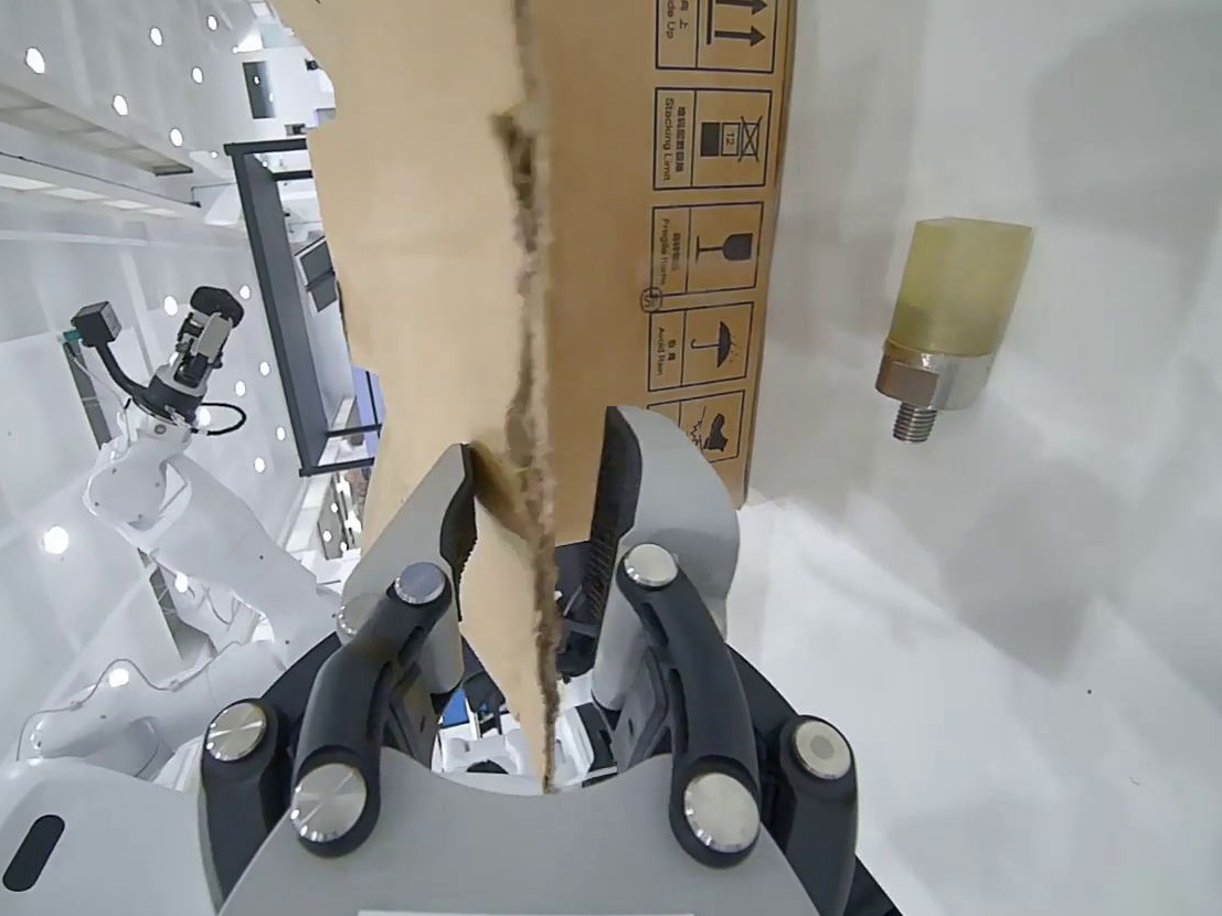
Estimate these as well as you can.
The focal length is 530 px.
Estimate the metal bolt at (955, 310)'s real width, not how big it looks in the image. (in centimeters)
about 2.6 cm
